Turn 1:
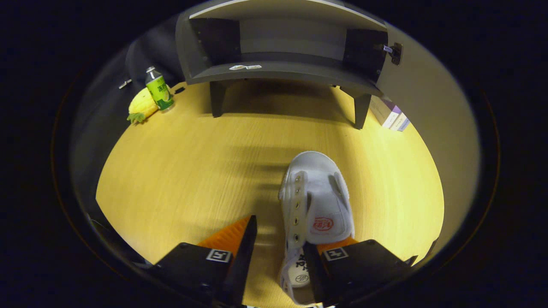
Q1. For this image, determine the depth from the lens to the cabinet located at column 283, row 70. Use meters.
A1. 0.182

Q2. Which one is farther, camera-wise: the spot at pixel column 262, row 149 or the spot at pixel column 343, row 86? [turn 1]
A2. spot at pixel column 262, row 149

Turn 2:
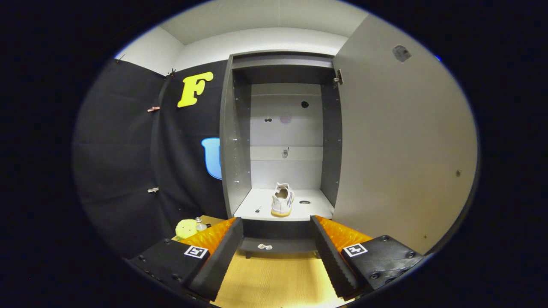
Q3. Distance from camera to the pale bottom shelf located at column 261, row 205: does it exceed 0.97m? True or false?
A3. False.

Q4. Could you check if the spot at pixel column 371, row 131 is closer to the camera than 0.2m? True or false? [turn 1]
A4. False.

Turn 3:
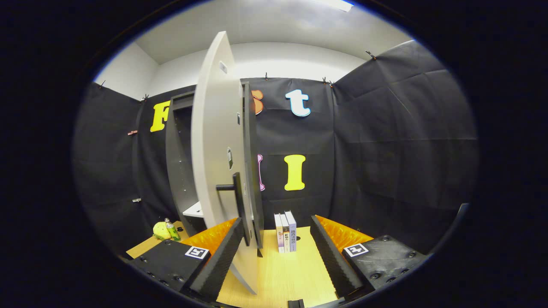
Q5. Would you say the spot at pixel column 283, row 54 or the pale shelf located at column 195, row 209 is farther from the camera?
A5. spot at pixel column 283, row 54

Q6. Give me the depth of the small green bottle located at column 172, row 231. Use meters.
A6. 0.589

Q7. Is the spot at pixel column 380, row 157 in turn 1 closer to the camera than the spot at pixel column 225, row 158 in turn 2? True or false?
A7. True.

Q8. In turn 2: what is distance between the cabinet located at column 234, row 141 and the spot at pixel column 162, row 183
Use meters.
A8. 0.857

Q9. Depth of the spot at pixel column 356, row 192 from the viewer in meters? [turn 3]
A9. 0.893

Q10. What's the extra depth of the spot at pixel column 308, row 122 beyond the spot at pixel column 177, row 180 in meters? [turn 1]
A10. 0.080

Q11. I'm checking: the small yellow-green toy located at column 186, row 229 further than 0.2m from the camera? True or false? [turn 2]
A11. True.

